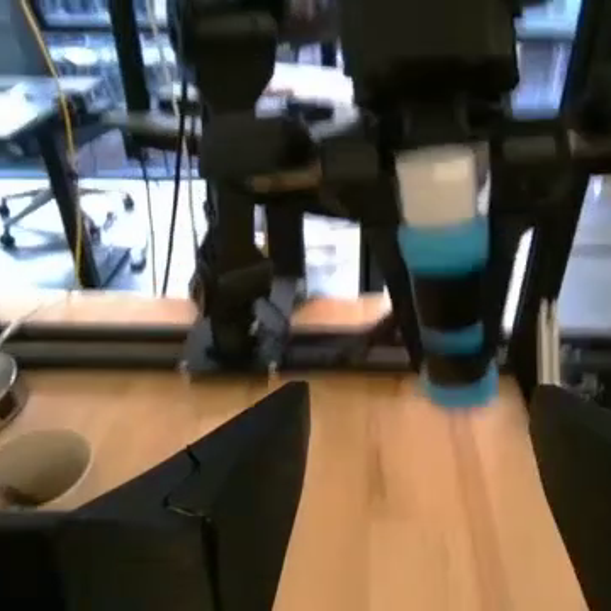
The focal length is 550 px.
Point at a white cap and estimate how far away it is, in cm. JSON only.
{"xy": [437, 168], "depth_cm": 18.1}
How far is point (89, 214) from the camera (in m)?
2.698
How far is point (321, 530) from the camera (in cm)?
50.6
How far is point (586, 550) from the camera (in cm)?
8.4
